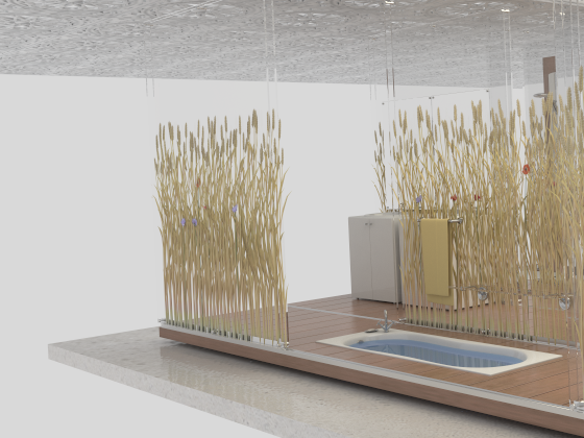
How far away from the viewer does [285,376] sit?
652 centimetres

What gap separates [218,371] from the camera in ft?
22.4

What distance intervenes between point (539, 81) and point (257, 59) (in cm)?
200

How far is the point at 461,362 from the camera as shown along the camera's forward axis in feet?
20.1

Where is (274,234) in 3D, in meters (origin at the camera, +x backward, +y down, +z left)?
(-6.62, 0.11, 0.12)

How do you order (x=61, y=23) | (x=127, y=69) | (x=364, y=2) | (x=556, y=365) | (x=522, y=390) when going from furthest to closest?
1. (x=127, y=69)
2. (x=61, y=23)
3. (x=364, y=2)
4. (x=556, y=365)
5. (x=522, y=390)

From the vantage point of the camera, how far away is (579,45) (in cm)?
443

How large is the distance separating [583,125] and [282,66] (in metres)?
9.32

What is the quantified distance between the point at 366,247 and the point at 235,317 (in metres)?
2.08

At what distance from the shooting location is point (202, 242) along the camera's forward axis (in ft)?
24.3

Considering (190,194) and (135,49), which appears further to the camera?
(135,49)

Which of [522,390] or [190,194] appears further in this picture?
[190,194]

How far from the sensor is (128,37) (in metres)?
10.0

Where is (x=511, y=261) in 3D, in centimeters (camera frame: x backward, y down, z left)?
(-648, 30, -155)

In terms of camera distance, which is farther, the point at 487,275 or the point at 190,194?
the point at 190,194

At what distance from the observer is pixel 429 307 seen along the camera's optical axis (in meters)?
7.17

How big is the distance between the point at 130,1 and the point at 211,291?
263cm

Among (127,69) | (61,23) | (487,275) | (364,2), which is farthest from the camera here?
(127,69)

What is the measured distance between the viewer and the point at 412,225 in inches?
286

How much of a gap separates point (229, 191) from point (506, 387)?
274 cm

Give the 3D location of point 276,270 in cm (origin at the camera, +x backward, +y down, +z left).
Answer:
(-663, 37, 11)

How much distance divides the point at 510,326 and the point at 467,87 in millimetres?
1757

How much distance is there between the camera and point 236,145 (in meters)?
6.93
